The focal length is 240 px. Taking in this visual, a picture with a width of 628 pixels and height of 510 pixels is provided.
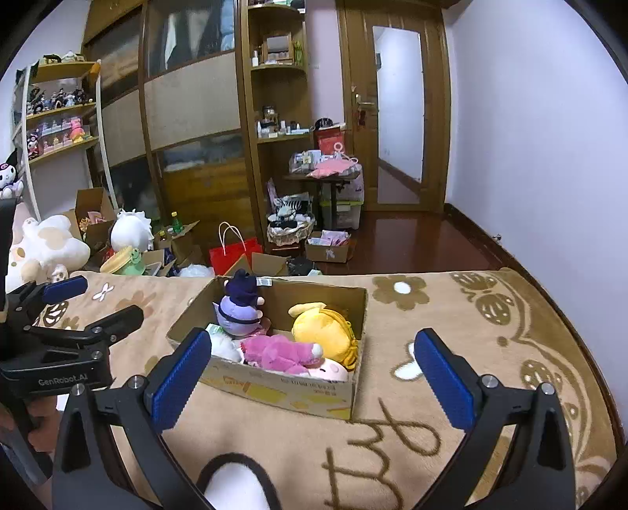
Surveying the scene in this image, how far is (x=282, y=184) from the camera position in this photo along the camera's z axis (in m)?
1.541

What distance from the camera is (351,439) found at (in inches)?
9.27

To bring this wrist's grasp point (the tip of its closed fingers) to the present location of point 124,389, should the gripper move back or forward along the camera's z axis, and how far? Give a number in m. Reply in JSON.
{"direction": "back", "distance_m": 0.075}

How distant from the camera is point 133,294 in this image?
50.7 cm

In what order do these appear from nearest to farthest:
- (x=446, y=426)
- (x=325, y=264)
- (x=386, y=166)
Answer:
(x=446, y=426) → (x=325, y=264) → (x=386, y=166)

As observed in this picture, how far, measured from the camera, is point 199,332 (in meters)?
0.096

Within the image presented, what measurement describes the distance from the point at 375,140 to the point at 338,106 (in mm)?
392

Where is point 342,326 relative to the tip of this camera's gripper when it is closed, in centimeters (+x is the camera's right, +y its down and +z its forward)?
(3.8, 5.2, 18.3)

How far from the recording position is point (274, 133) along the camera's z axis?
117.4 centimetres

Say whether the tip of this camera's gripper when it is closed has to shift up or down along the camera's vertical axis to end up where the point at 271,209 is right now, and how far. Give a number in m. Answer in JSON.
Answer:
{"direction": "up", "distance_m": 0.356}

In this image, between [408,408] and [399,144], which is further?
[399,144]

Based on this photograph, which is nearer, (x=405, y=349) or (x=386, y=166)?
(x=405, y=349)

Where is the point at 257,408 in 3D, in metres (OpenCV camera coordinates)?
(-0.077, 0.204, 0.283)

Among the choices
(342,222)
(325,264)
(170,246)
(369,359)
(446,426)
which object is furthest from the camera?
(342,222)

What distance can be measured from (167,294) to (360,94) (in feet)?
6.003

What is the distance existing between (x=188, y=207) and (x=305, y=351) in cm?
153.3

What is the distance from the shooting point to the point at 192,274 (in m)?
0.997

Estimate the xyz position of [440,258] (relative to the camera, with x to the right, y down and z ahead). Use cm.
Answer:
(82.2, -1.2, 141.8)

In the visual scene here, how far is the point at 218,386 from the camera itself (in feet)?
0.982

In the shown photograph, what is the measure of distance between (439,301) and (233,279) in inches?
14.68

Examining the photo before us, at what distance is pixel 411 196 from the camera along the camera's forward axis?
1.995 meters

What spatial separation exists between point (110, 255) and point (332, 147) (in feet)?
5.074

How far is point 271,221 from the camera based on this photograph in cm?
142.8

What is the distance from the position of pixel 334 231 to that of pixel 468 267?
2.932 feet

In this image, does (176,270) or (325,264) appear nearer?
(176,270)

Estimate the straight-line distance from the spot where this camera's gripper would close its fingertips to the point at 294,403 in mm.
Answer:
191

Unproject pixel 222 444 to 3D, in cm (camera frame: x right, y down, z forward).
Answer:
(-11.8, 24.0, 23.1)
